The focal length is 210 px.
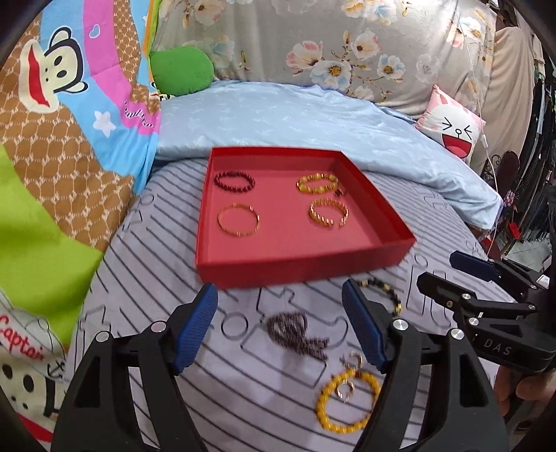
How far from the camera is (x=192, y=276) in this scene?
211mm

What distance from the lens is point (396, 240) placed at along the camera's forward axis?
248 millimetres

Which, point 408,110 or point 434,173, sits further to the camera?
point 408,110

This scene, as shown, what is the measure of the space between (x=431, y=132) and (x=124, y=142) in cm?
125.7

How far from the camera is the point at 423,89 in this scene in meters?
0.832

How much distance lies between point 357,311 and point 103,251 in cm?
30.4

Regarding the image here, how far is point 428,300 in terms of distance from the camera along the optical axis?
8.37 inches

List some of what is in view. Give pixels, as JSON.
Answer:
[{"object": "loose dark chain", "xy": [298, 333]}]

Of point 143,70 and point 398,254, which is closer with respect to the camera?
point 398,254

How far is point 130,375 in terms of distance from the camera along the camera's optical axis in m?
0.120

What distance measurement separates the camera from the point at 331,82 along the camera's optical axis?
0.934 m

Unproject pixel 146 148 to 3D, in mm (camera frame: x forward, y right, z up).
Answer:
(339, -256, 150)

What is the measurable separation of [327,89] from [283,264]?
44.63 inches

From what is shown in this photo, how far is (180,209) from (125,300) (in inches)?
5.99

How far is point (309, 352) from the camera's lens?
0.168 m

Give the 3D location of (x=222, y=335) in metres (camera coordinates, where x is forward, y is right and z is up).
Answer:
(0.171, -0.050, -0.099)

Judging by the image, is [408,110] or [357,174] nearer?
[357,174]

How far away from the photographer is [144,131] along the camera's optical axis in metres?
0.374
